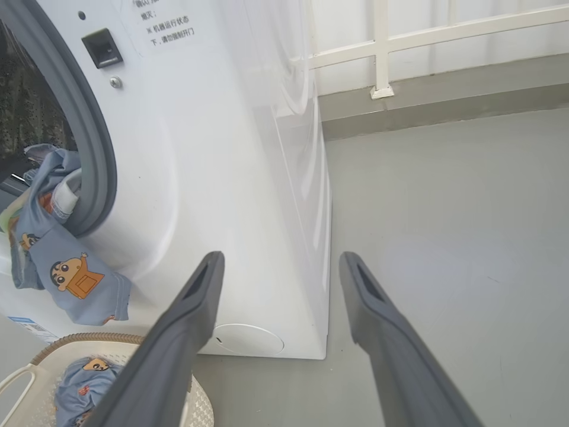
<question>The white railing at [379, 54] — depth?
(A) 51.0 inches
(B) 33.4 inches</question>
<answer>B</answer>
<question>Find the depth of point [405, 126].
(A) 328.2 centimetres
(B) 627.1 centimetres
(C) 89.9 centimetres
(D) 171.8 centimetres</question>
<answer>C</answer>
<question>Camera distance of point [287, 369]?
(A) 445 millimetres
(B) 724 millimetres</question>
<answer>A</answer>
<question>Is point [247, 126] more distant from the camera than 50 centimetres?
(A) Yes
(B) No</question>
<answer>B</answer>
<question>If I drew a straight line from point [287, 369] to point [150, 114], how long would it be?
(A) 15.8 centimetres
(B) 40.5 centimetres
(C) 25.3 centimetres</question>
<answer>B</answer>
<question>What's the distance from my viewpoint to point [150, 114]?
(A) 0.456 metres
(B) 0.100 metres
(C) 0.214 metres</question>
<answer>C</answer>
